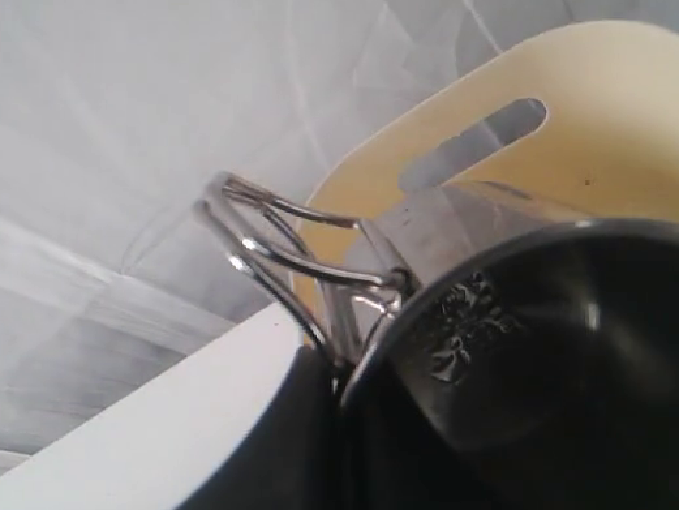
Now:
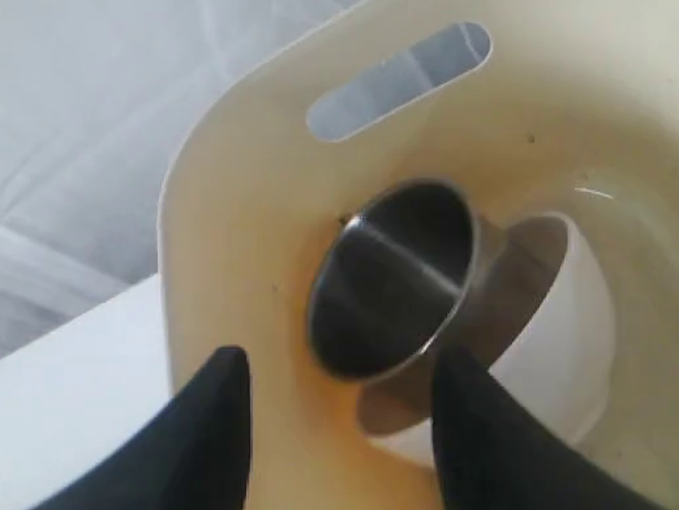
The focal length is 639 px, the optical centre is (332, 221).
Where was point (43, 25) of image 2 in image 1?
[170, 112]
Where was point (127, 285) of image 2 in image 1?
[232, 322]
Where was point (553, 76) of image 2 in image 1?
[604, 132]
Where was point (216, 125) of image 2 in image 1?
[331, 191]
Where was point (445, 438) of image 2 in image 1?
on the gripper
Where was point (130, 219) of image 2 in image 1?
[235, 265]
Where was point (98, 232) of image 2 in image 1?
[208, 278]
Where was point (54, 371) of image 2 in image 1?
[179, 400]
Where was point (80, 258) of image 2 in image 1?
[193, 301]
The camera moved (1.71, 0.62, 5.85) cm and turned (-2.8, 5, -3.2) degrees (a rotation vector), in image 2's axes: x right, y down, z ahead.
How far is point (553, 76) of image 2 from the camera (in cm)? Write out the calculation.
In image 1: (604, 132)
Lens distortion: small
Without the rotation = (604, 132) rotated by (2.8, -5, 3.2) degrees = (547, 117)
Parallax in y = 117 - 76 = 41 px
Pixels from centre = 117 - 221 = -104 px
Depth = (focal length · move down - pixels from centre · move ahead) / parallax = (639 · 0.62 - (-104) · 5.85) / 41 = (396.18 - (-608.4)) / 41 = 1004.58 / 41 = 24.5 cm
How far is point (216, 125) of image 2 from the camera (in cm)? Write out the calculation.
In image 1: (331, 191)
Lens distortion: small
Without the rotation = (331, 191) rotated by (2.8, -5, 3.2) degrees = (278, 158)
Parallax in x = 278 - 216 = 62 px
Pixels from centre = 278 - 332 = -54 px
Depth = (focal length · move right - pixels from centre · move ahead) / parallax = (639 · 1.71 - (-54) · 5.85) / 62 = (1092.69 - (-315.9)) / 62 = 1408.59 / 62 = 22.7 cm
